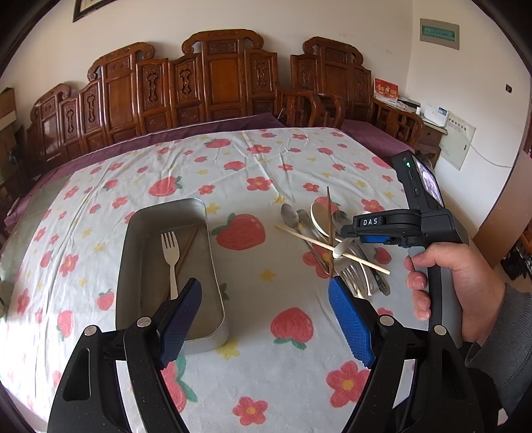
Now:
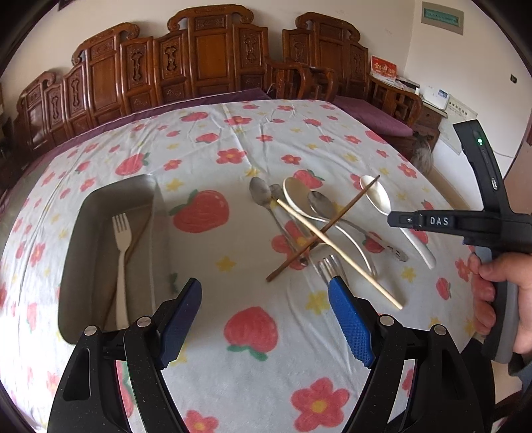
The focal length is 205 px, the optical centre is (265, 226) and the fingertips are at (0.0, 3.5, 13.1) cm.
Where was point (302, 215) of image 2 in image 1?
[324, 234]
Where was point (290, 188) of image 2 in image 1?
[315, 212]
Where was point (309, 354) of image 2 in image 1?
[337, 343]
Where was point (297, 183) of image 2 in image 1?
[320, 207]
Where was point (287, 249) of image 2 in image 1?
[315, 262]
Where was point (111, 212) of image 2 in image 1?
[155, 230]
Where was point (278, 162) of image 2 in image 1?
[301, 190]
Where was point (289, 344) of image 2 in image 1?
[322, 336]
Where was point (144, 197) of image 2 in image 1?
[190, 218]
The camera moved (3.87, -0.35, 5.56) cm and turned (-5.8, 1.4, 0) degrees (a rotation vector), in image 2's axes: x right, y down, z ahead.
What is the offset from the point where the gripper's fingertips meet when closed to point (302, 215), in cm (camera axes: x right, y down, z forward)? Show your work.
In image 1: (324, 234)
Lens distortion: too large to triangulate
Depth by eye ≈ 25.1 cm
Right of the camera ≈ 4.6 cm
Down from the camera ≈ -1.5 cm
Offset = (right, down, depth) − fingertips = (4.6, -1.5, 25.1) − (0.0, 3.5, 13.1) = (4.6, -5.0, 12.0) cm
Between the fingers? no
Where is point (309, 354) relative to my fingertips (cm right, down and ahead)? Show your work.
In image 1: (337, 343)
Lens distortion: large, but it mostly cancels out here
Without the rotation = (337, 343) rotated by (5.8, -1.4, 0) degrees = (328, 316)
Parallax in y = 316 − 354 = -38 px
Pixels from centre = 316 − 226 = 90 px
Depth = (focal length × move down − pixels from centre × move ahead) ÷ parallax = (205 × (-0.35) − 90 × 5.56) ÷ (-38) = (-71.75 − 500.4) ÷ (-38) = -572.15 ÷ (-38) = 15.1 cm
Right of the camera ≈ 3.8 cm
Down from the camera ≈ 11.2 cm
Offset = (right, down, depth) − fingertips = (3.8, 11.2, 15.1) − (0.0, 3.5, 13.1) = (3.8, 7.7, 2.0) cm
Between the fingers? no
